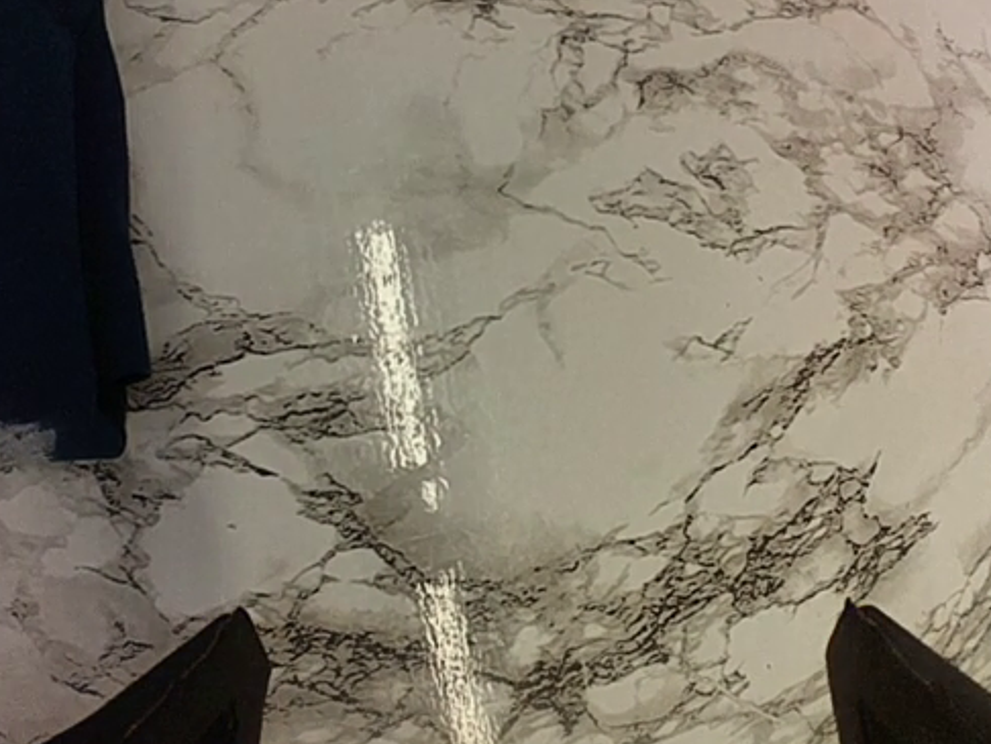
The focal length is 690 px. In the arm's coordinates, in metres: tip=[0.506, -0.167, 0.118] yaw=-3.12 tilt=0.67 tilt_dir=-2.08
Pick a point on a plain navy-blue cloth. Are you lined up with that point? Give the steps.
Plain navy-blue cloth: pixel (9, 308)
Spot straight below the gripper: (413, 532)
Offset right in the image ≈ -0.108 m
Offset up in the image ≈ 0.059 m
Image right, in the arm's axes = (cos(yaw), sin(yaw)) = (cos(-3.12), sin(-3.12)) = (-1.000, -0.022)
Image up, in the arm's axes = (-sin(yaw), cos(yaw)) = (0.022, -1.000)
Move = offset right × image right + offset up × image up = -0.108 × (-1.000, -0.022) + 0.059 × (0.022, -1.000) = (0.109, -0.057) m
Goal = tip + move = (0.506, -0.167) + (0.109, -0.057) = (0.615, -0.224) m
Length of the move = √(0.109² + (-0.057)²) = 0.123 m
Lined up (within 0.02 m)? 0.123 ≥ 0.02, so no
